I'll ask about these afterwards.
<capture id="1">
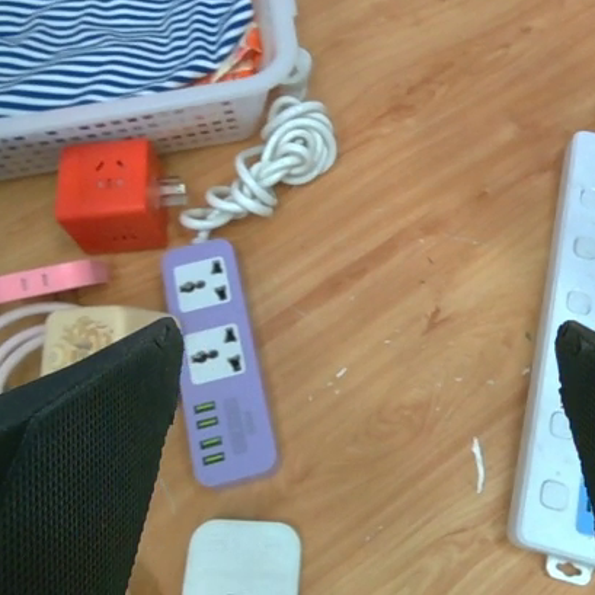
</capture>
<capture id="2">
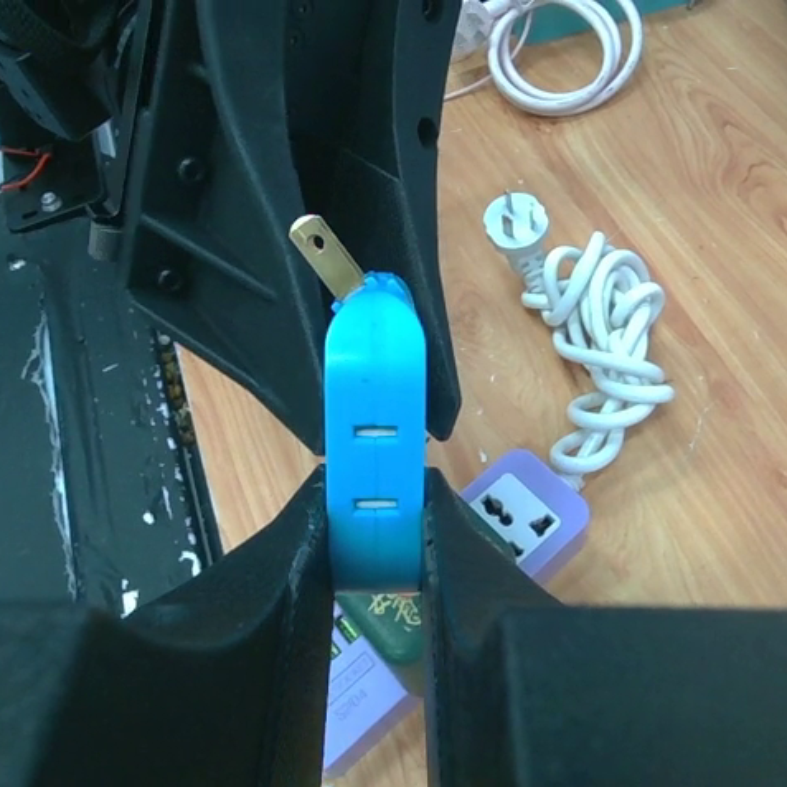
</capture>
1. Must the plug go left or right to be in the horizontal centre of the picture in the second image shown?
left
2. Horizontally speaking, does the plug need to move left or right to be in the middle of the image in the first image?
right
